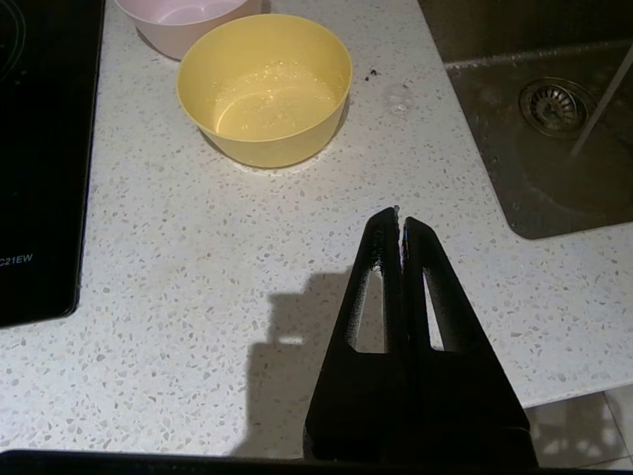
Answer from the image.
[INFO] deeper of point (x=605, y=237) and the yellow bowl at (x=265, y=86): yellow bowl at (x=265, y=86)
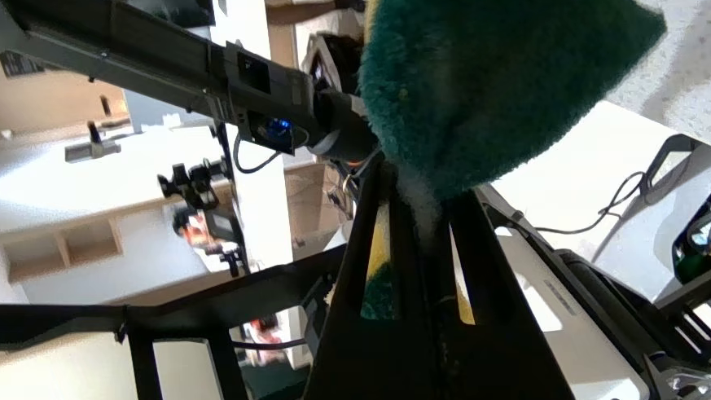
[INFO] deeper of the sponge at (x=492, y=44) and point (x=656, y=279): point (x=656, y=279)
